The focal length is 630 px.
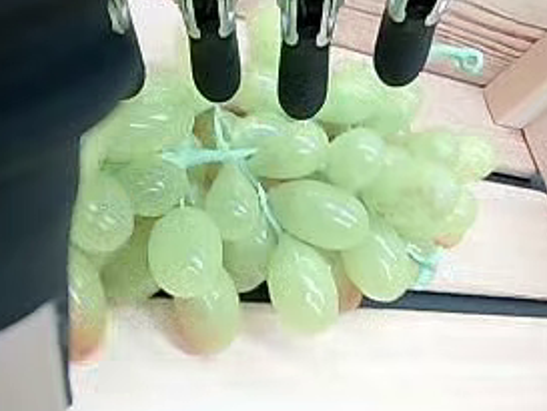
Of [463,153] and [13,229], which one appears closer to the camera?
[13,229]

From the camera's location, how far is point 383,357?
0.23m

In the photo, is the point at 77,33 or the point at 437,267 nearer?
the point at 77,33

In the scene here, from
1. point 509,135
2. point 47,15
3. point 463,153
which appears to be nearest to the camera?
point 47,15

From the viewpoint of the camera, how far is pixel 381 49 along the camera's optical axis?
16.8 centimetres

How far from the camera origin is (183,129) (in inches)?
7.78

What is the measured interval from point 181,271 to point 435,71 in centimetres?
23.0

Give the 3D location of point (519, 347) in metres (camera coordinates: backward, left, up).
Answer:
(-0.274, -0.105, -0.061)

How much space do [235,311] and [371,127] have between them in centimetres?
8.2

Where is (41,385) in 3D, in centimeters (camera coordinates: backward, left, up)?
(-6.3, 2.4, -1.9)

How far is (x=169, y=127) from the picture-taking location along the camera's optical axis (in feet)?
0.64

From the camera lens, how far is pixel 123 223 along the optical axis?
6.78 inches

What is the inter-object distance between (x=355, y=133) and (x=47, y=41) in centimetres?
16.6

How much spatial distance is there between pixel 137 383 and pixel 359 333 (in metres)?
0.09

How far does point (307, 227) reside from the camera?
202 millimetres

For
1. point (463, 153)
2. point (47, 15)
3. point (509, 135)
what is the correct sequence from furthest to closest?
point (509, 135), point (463, 153), point (47, 15)

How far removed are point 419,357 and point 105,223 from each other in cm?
13.6

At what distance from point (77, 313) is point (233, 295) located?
5.0 cm

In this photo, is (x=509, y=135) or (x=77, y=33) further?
(x=509, y=135)

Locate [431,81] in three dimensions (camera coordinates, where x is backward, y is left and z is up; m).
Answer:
(-0.353, -0.084, 0.065)

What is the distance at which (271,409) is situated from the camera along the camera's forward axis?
0.20 meters

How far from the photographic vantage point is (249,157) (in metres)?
0.20

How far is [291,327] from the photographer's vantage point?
0.22 meters
